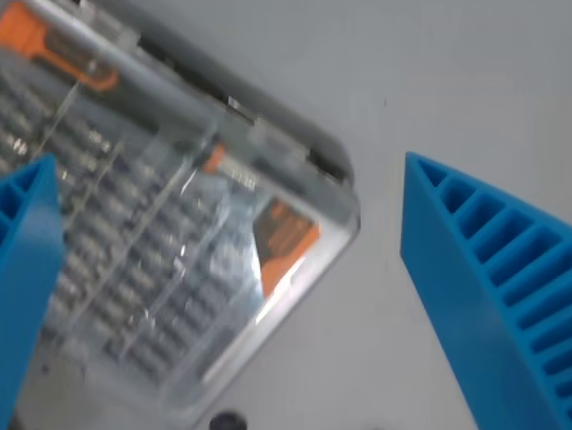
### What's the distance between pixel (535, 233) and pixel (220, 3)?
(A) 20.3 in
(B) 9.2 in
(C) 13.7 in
(B) 9.2 in

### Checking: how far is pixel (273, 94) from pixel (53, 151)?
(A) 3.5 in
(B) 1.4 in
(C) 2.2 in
(A) 3.5 in

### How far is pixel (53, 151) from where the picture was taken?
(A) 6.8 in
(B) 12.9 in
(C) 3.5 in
(B) 12.9 in

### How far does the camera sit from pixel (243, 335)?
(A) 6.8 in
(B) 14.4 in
(B) 14.4 in

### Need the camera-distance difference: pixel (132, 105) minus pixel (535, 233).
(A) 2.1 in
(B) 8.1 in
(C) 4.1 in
(B) 8.1 in

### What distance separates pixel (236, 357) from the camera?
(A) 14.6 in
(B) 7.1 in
(A) 14.6 in

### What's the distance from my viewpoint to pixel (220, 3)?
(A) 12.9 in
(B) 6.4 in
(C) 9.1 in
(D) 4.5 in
(A) 12.9 in

